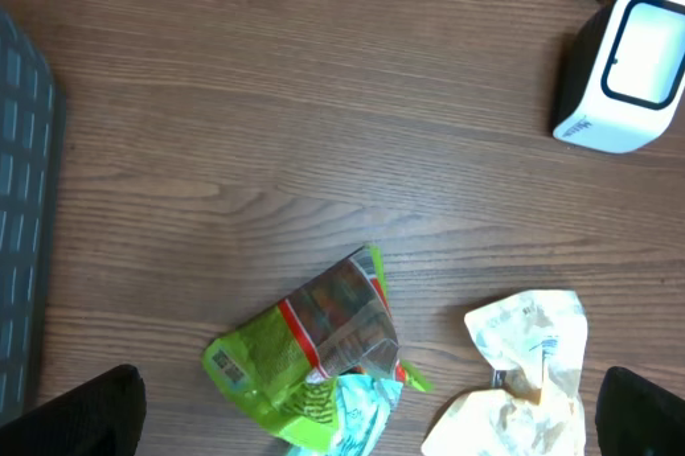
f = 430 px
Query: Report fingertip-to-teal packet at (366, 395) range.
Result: 26.3 centimeters.
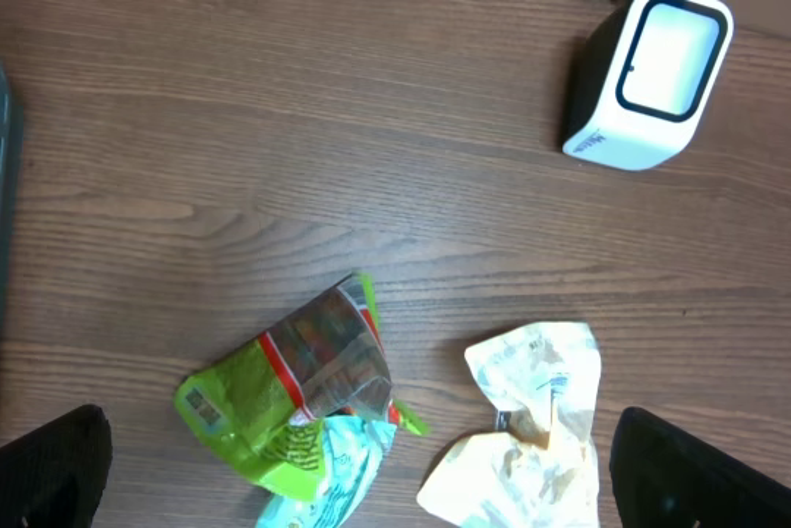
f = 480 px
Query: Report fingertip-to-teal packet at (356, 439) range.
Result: 26.3 centimeters.
